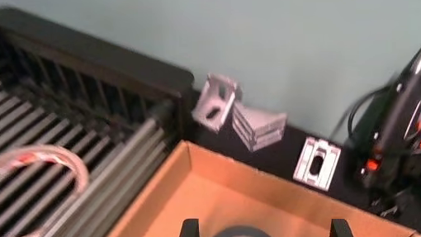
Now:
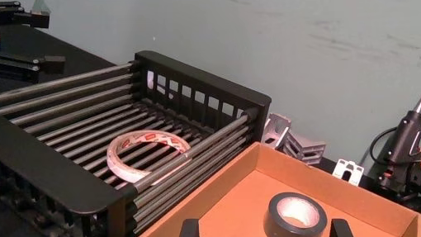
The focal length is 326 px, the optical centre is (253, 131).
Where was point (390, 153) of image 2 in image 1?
[377, 135]
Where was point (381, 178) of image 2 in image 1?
[364, 172]
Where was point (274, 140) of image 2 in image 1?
[219, 112]
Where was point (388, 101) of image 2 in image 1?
[373, 50]
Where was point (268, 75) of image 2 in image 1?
[197, 18]
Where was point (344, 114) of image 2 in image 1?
[311, 69]
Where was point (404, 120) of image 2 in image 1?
[397, 85]
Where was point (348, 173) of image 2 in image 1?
[320, 158]
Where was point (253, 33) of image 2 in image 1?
out of view
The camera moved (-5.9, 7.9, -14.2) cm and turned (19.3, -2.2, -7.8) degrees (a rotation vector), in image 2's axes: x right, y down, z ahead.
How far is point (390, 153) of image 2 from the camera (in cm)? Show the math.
Same point in image 1: (377, 135)
Lens distortion: small
Corrected for the turn = (377, 135) rotated by (-19.3, 2.2, 7.8) degrees = (392, 270)
Disparity in y = 270 - 153 = 117 px
Pixels from centre = 270 - 131 = 139 px
Depth = (focal length × move down - pixels from centre × move ahead) / disparity = (326 × 7.9 - 139 × (-14.2)) / 117 = (2575.4 - (-1973.8)) / 117 = 4549.2 / 117 = 38.9 cm
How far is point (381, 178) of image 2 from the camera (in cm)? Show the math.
Same point in image 1: (364, 172)
Lens distortion: small
Corrected for the turn = (364, 172) rotated by (-19.3, 2.2, 7.8) degrees = (377, 313)
Disparity in y = 313 - 178 = 135 px
Pixels from centre = 313 - 131 = 182 px
Depth = (focal length × move down - pixels from centre × move ahead) / disparity = (326 × 7.9 - 182 × (-14.2)) / 135 = (2575.4 - (-2584.4)) / 135 = 5159.8 / 135 = 38.2 cm
